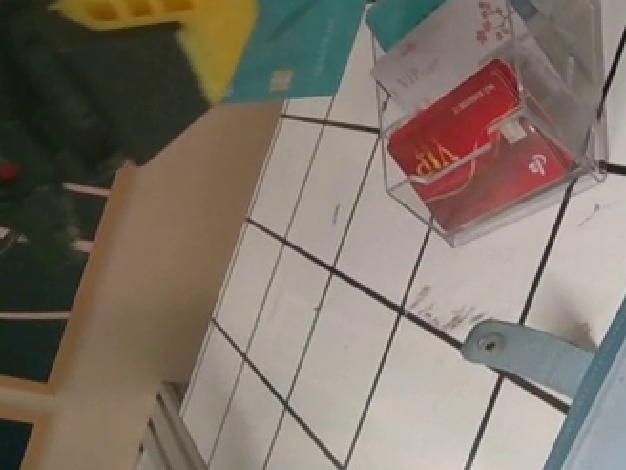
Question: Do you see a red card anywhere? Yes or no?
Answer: yes

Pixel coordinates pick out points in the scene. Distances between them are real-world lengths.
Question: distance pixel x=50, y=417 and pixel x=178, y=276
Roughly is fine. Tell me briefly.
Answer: Straight line: 19 centimetres.

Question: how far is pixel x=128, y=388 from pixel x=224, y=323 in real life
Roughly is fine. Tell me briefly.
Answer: approx 17 centimetres

